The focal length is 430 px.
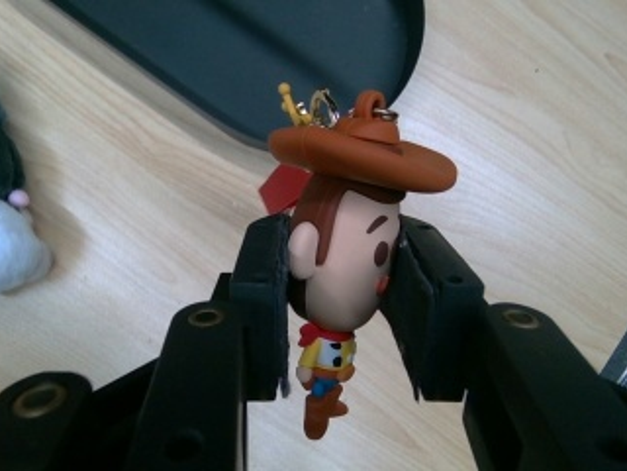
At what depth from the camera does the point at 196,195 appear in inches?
10.48

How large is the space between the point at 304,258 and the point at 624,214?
0.998 ft

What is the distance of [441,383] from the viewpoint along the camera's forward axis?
0.266 ft

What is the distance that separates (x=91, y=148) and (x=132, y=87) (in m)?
0.046

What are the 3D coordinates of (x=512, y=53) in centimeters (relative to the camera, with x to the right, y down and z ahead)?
(13.5, -12.3, 29.0)

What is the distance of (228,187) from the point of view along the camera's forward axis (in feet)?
0.881

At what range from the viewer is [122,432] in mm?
61

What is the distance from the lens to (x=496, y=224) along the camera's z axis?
29.0 centimetres

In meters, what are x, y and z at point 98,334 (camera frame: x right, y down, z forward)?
(-0.133, 0.062, 0.261)

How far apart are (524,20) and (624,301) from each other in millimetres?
206

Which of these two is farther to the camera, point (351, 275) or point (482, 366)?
point (351, 275)

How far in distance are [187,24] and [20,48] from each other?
0.334 feet

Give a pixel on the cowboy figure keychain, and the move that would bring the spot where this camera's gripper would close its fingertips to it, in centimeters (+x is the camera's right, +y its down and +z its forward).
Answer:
(339, 265), offset (0.0, 0.0, -2.2)

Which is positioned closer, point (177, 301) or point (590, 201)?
point (177, 301)

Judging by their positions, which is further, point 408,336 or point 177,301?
point 177,301

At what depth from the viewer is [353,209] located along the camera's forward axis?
0.297 feet

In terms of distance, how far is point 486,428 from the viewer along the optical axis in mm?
69

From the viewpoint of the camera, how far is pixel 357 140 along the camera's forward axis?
8.5 centimetres
